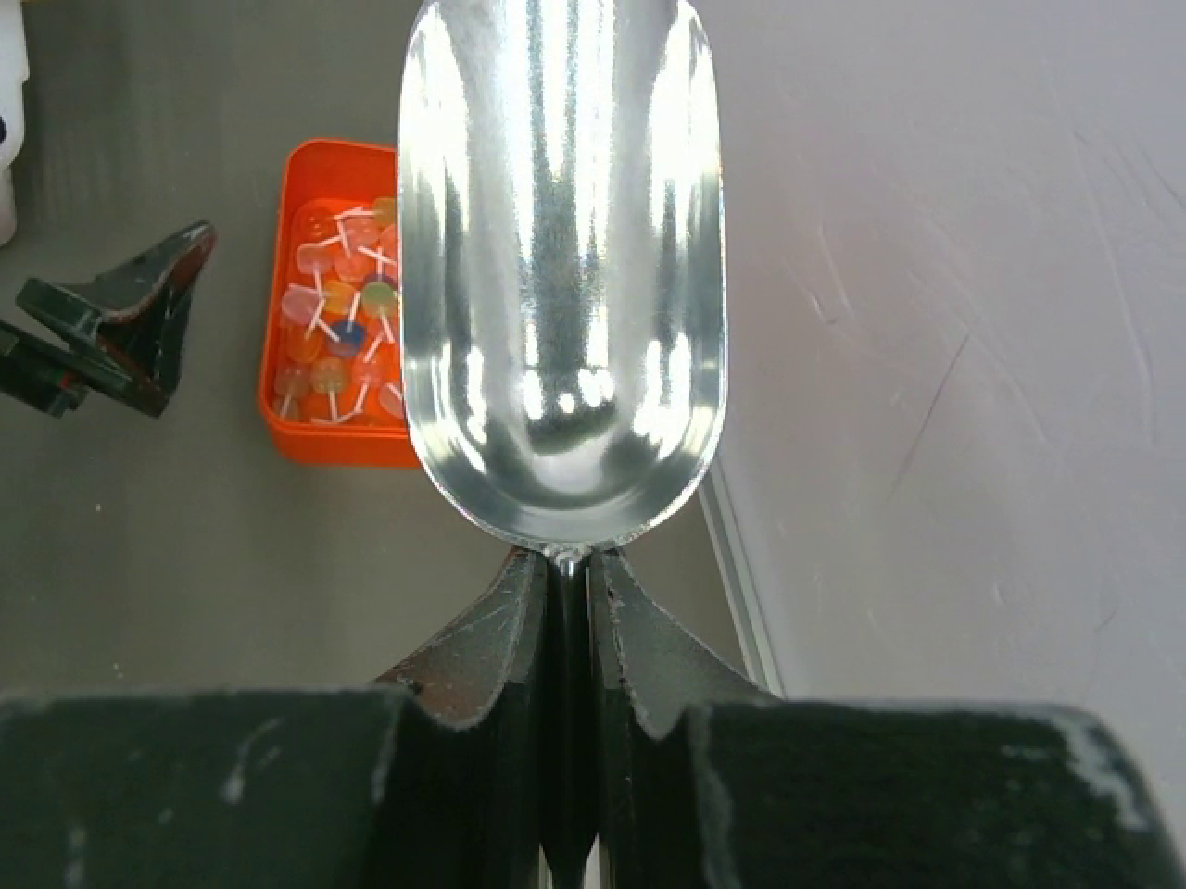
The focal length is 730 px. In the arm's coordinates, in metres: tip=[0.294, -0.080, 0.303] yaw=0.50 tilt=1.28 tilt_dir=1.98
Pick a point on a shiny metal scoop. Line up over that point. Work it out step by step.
Shiny metal scoop: at (562, 212)
Spot straight below the gripper: (439, 677)
Gap right in the picture ~ -0.012 m, ignoring height (the point only appears right of the landing spot because of the viewpoint)
Gap up in the picture ~ 0.055 m
Picture right, in the arm's axes = (cos(yaw), sin(yaw)) = (cos(0.50), sin(0.50)) = (0.878, 0.479)
Picture up, in the arm's axes = (-sin(yaw), cos(yaw)) = (-0.479, 0.878)
Move = gap right * picture right + gap up * picture up = -0.012 * (0.878, 0.479) + 0.055 * (-0.479, 0.878) = (-0.037, 0.043) m
Target = tip + move = (0.294, -0.080) + (-0.037, 0.043) = (0.257, -0.037) m
Distance to move = sqrt((-0.037)**2 + 0.043**2) = 0.057 m
Lined up to begin with (within 0.02 m)? 0.057 >= 0.02, so no
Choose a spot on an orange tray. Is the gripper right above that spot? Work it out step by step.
Orange tray: at (336, 175)
Spot straight below the gripper: (439, 677)
Gap right in the picture ~ -0.092 m
Gap up in the picture ~ 0.297 m
Picture right, in the arm's axes = (cos(yaw), sin(yaw)) = (cos(0.50), sin(0.50)) = (0.878, 0.479)
Picture up, in the arm's axes = (-sin(yaw), cos(yaw)) = (-0.479, 0.878)
Move = gap right * picture right + gap up * picture up = -0.092 * (0.878, 0.479) + 0.297 * (-0.479, 0.878) = (-0.223, 0.217) m
Target = tip + move = (0.294, -0.080) + (-0.223, 0.217) = (0.071, 0.137) m
Distance to move = sqrt((-0.223)**2 + 0.217**2) = 0.311 m
Lined up (within 0.02 m)? 0.311 >= 0.02, so no
